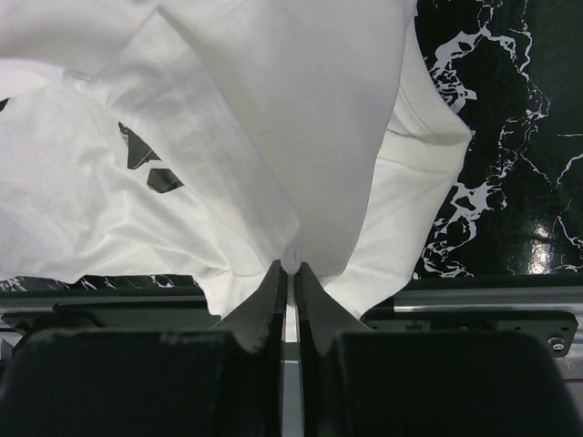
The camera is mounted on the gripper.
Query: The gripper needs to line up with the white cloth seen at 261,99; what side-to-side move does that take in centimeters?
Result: 1.7cm left
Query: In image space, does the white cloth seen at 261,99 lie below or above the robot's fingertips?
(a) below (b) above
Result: b
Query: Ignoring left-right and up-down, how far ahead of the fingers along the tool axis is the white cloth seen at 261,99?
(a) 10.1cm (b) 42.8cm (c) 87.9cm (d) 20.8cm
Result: a
